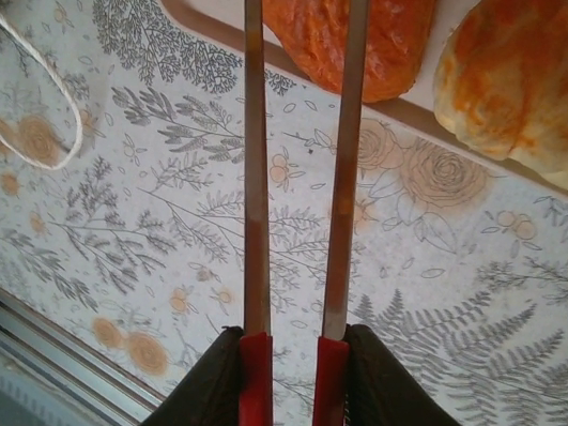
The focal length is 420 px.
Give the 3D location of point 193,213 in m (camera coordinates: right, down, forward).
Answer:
(-0.058, 0.000, 0.268)

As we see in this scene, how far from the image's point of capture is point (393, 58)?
16.5 cm

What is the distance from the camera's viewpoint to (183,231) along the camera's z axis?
0.906 ft

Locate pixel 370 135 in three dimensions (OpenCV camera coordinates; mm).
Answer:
(44, -39, 210)

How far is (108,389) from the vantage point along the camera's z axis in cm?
36.1

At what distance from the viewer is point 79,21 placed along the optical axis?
254 millimetres

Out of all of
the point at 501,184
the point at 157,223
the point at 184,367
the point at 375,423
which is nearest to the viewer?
the point at 375,423

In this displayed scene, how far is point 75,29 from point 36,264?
0.651 ft

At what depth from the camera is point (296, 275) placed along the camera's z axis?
0.253 m

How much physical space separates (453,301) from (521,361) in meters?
0.047

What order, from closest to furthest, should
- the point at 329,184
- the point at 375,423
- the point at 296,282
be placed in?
the point at 375,423 → the point at 329,184 → the point at 296,282

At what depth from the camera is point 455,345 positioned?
0.751 feet

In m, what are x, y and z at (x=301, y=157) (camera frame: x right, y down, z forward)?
(0.009, -0.030, 0.228)

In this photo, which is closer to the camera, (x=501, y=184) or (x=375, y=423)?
(x=375, y=423)

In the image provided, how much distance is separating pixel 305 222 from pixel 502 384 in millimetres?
139

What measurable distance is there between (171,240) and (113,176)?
59mm

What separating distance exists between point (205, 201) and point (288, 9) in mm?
133

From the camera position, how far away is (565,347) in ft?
0.678

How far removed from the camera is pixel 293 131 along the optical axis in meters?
0.225

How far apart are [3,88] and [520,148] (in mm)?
331

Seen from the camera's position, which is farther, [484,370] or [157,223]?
[157,223]

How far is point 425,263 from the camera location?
0.723 ft

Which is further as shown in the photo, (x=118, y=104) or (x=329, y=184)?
(x=118, y=104)
